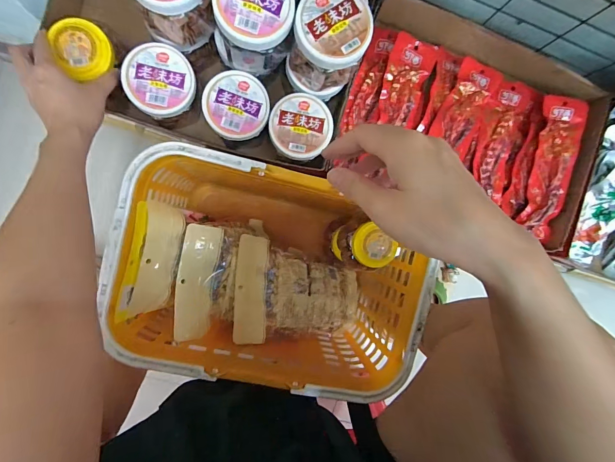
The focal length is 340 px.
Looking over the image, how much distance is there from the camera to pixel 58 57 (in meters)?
0.408

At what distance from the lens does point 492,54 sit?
0.556 m

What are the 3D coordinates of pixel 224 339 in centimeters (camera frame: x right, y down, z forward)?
(-12.6, 16.6, 52.1)

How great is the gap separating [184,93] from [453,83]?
0.416 m

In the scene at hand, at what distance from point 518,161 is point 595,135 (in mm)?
120

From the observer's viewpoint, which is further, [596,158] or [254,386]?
[596,158]

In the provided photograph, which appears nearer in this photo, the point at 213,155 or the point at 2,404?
the point at 2,404

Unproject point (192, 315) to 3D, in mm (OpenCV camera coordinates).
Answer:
(-177, 129, 523)

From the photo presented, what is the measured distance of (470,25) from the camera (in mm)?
528

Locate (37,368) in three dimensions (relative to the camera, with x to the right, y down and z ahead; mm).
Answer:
(-168, 85, 212)

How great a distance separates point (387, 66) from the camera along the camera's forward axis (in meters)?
0.538

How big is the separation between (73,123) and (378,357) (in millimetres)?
523

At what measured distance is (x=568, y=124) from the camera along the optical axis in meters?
0.561

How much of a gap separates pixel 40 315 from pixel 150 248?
0.245 meters

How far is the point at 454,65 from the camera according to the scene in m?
0.574

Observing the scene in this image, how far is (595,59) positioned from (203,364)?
2.494ft

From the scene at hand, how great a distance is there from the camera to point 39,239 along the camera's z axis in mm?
276

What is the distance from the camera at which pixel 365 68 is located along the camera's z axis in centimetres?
55.1

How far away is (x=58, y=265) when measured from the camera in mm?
276

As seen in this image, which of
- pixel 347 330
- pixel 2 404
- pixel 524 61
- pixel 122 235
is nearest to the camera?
pixel 2 404

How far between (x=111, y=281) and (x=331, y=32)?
40.1 cm

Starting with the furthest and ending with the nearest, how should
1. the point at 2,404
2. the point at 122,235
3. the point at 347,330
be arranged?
the point at 347,330 > the point at 122,235 > the point at 2,404
